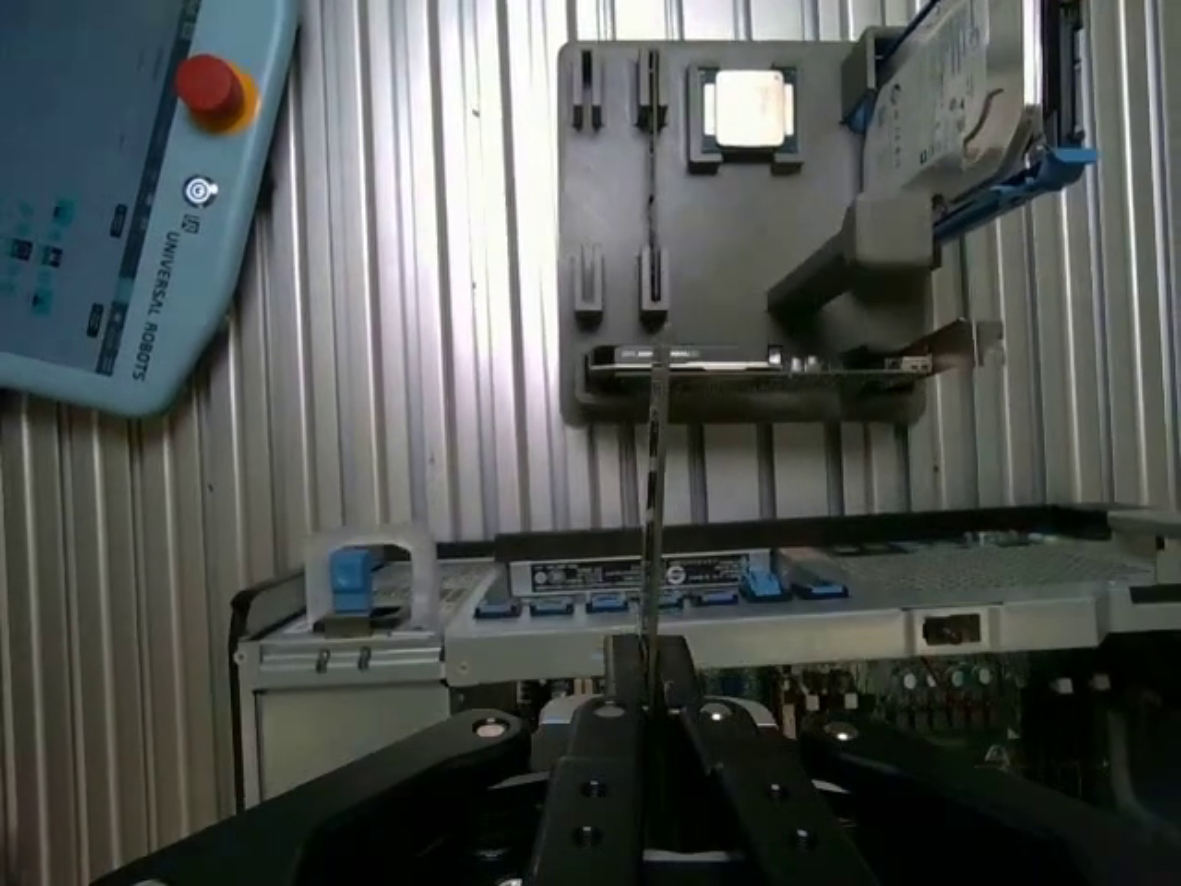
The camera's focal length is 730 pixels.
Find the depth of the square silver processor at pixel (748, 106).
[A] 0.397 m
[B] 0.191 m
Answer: A
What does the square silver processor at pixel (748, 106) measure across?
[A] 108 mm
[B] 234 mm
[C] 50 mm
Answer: C
